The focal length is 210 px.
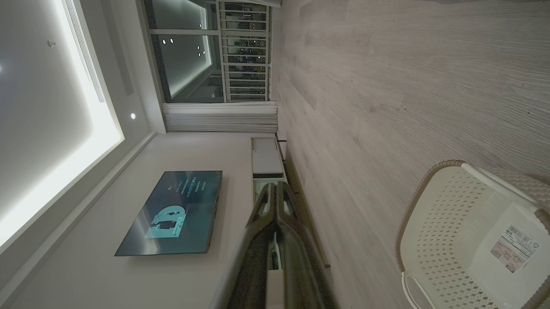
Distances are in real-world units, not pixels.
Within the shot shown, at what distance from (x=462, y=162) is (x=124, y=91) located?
4495mm

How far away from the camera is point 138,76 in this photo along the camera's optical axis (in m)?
3.850

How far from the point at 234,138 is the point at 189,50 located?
2.043m

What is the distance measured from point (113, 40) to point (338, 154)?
422.4cm

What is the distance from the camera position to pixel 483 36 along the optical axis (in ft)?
1.428

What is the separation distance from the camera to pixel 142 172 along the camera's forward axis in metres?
2.923

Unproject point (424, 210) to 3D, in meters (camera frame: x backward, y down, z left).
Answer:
(-0.472, 0.125, -0.336)

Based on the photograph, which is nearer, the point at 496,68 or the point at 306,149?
the point at 496,68

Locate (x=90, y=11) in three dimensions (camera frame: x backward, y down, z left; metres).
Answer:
(-3.011, -2.103, 2.713)

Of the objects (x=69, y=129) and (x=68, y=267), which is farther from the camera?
(x=69, y=129)

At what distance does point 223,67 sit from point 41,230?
3.543 m

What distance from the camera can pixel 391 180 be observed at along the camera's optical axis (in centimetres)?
77.4

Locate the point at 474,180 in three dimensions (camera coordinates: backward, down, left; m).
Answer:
(-0.414, 0.051, -0.398)

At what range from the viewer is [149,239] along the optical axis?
1.818m

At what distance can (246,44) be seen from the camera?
4028 mm

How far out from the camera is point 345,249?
3.923ft

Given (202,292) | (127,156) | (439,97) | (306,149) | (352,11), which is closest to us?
(439,97)

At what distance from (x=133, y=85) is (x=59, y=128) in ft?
5.339

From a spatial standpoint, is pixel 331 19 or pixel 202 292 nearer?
pixel 331 19

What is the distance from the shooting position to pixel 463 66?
19.17 inches

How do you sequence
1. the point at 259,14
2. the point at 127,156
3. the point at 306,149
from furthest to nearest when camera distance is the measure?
the point at 259,14
the point at 127,156
the point at 306,149

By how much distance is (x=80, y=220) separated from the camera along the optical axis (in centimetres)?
215.5

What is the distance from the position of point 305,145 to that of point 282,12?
233.7 centimetres
